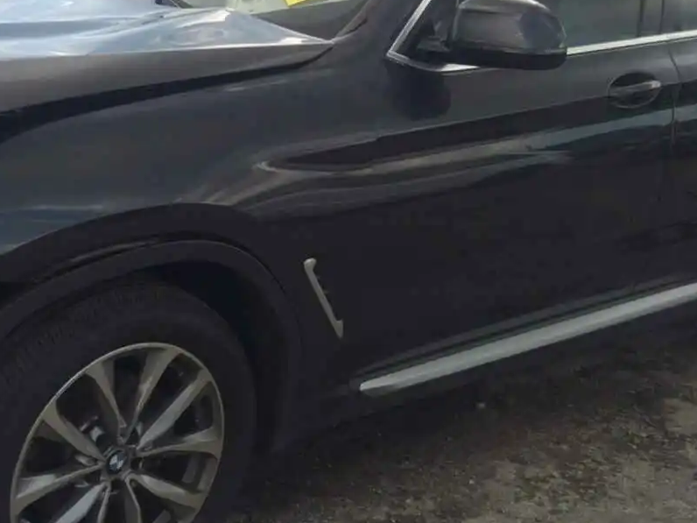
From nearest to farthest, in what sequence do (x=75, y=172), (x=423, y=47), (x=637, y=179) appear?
1. (x=75, y=172)
2. (x=423, y=47)
3. (x=637, y=179)

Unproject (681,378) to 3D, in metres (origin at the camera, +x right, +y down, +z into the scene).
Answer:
(1.18, 0.41, 4.95)

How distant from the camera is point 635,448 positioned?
434cm

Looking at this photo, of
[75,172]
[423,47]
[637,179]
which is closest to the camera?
[75,172]

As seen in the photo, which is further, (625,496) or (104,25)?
(625,496)

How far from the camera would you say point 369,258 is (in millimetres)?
3300

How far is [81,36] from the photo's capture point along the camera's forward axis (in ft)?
9.50

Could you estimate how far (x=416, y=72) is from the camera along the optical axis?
10.9 ft

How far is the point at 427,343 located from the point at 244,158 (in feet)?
2.81

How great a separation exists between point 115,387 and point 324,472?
1.14m

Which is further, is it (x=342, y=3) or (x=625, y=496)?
(x=625, y=496)

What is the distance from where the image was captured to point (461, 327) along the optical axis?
3.64 metres

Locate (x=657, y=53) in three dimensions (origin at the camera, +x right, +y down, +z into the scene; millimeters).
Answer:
(908, -617, 4021)

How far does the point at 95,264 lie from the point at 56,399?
301 millimetres

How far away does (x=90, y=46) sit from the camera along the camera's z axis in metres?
2.82

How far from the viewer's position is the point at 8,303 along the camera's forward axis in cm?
261

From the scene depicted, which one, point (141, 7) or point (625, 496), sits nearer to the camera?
point (141, 7)

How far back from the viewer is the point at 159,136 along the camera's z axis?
282cm

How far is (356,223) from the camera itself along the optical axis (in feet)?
10.6

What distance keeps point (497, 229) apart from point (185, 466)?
3.51 ft

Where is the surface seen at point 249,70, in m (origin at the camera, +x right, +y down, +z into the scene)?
(-0.23, -0.44, 3.03)

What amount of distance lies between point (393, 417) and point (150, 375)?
4.98 ft

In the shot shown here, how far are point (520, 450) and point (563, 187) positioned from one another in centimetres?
92
